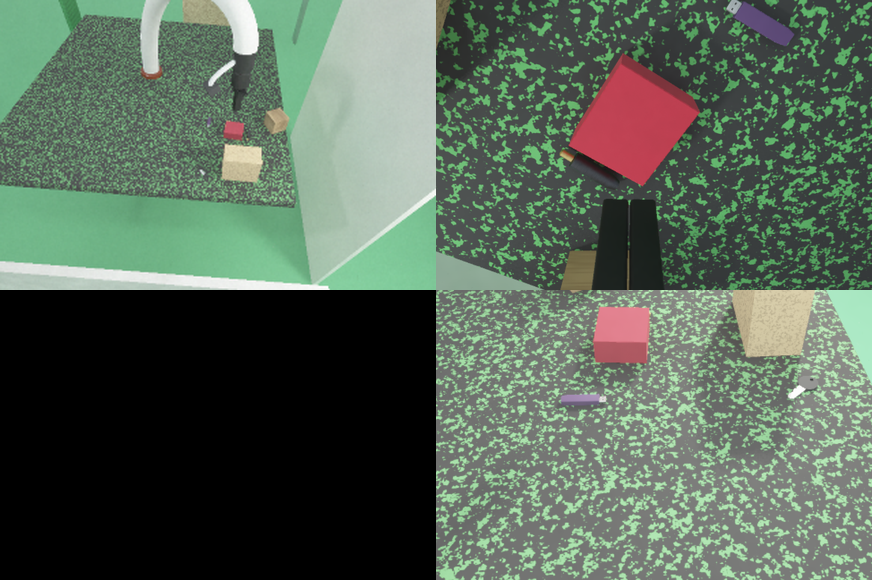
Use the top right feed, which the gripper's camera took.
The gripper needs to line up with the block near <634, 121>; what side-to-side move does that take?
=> right 0.2 cm
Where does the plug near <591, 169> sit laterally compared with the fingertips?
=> left 2.9 cm
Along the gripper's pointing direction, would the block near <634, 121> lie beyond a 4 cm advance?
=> yep
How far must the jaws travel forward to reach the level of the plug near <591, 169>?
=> 10.9 cm
